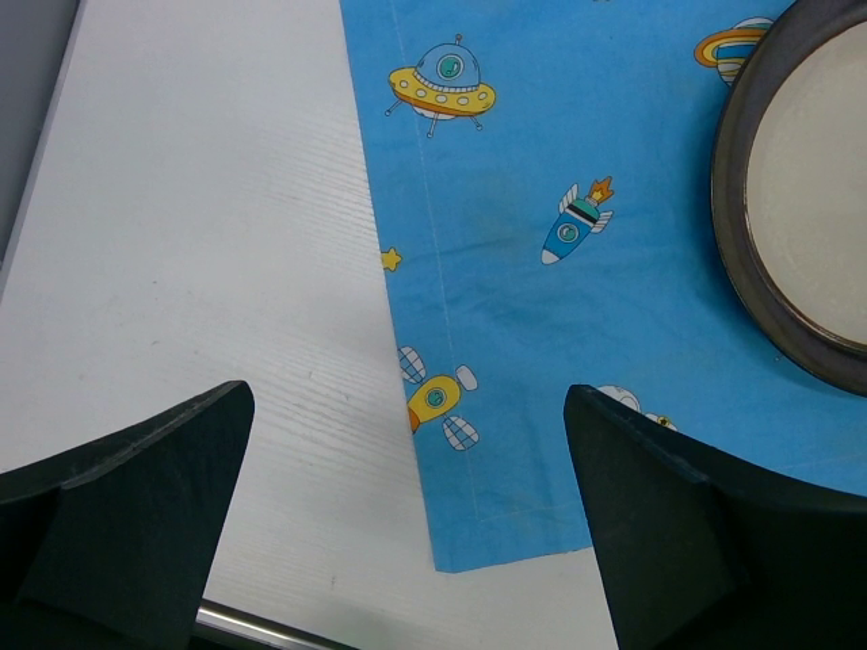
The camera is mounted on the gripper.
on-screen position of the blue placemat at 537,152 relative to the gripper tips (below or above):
above
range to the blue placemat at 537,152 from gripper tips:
187 millimeters
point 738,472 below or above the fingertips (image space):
below
